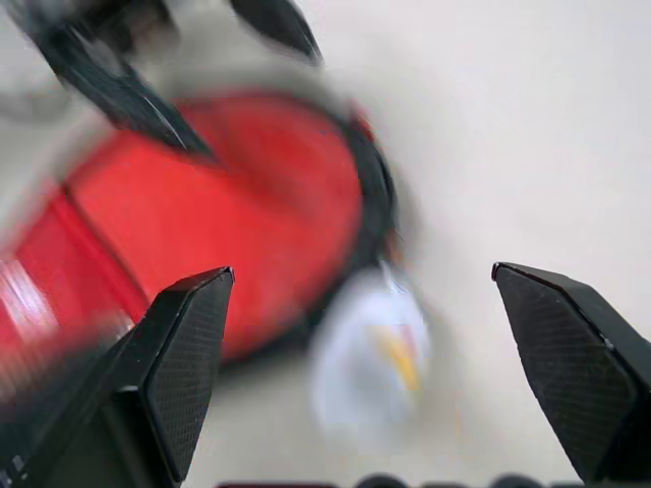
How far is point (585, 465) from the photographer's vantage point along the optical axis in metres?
0.068

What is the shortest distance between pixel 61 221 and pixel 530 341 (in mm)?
250

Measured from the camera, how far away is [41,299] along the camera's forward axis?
0.217 m

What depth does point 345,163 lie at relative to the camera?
0.801 ft

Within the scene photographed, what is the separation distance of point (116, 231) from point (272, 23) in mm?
145

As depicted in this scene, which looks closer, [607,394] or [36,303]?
[607,394]

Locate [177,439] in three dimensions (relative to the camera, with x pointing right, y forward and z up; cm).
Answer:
(-2.4, 6.7, -3.3)

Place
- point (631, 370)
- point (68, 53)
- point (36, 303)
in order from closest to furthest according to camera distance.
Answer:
point (631, 370) < point (68, 53) < point (36, 303)

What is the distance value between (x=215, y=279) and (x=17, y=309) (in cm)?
18.7

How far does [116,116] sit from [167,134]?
0.021 m

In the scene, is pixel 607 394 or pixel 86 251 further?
pixel 86 251

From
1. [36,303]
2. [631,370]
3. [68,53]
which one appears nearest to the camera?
[631,370]

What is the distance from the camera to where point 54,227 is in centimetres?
23.4

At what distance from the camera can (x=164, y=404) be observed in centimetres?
6.3

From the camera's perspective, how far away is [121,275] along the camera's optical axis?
0.225 m

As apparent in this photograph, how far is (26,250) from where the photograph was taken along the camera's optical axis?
22.8 cm

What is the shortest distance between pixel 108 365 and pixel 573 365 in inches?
3.12

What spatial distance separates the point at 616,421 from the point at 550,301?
24mm

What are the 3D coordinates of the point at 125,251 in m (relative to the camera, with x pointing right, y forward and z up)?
(-0.112, 0.231, -0.005)

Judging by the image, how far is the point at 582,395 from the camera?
0.227 feet

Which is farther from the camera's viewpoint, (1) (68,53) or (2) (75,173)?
(2) (75,173)

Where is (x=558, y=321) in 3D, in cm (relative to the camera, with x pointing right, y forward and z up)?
(4.6, 7.6, -1.5)

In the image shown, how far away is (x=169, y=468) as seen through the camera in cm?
6.5
